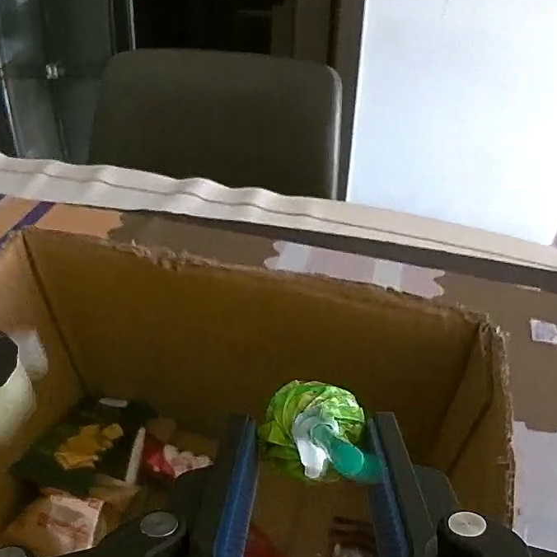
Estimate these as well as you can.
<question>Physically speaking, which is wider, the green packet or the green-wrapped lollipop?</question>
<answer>The green packet.</answer>
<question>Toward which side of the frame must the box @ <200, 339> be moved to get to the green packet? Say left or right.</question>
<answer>Left.</answer>
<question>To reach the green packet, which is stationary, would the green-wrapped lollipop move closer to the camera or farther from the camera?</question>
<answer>Farther.</answer>
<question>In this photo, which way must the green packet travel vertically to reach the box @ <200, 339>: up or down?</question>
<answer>Up.</answer>
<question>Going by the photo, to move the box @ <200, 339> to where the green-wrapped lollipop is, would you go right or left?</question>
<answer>Right.</answer>
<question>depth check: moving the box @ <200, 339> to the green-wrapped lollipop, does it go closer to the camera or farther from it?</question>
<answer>Closer.</answer>
